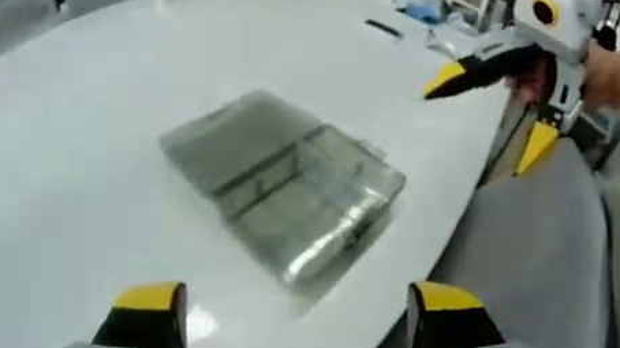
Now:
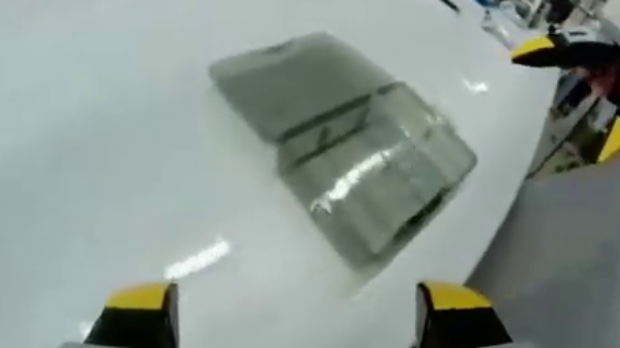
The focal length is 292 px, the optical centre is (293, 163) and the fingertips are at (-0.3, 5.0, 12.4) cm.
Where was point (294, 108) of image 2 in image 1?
[231, 165]
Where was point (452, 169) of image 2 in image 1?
[383, 195]
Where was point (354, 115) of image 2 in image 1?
[286, 163]
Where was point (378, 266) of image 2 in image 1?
[322, 291]
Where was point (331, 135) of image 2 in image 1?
[266, 184]
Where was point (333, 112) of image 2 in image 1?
[264, 163]
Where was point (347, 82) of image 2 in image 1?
[279, 133]
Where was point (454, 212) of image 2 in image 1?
[394, 232]
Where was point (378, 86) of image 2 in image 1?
[305, 133]
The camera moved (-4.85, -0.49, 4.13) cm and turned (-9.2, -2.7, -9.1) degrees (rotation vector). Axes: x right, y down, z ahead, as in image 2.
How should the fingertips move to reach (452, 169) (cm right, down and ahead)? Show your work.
Same point in image 1: (383, 195)
Lens distortion: too large to triangulate
Estimated depth: about 25.6 cm
Right of the camera: about 15.7 cm
Down from the camera: about 0.6 cm
From the fingertips = (right, down, depth) - fingertips = (15.7, 0.6, 25.6) - (-0.3, 5.0, 12.4) = (16.0, -4.4, 13.2) cm
Between the fingers? no
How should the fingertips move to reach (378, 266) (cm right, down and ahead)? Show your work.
Same point in image 1: (322, 291)
Lens distortion: too large to triangulate
Estimated depth: about 22.3 cm
Right of the camera: about 7.1 cm
Down from the camera: about 8.5 cm
From the fingertips = (right, down, depth) - fingertips = (7.1, 8.5, 22.3) - (-0.3, 5.0, 12.4) = (7.4, 3.5, 9.9) cm
Between the fingers? no
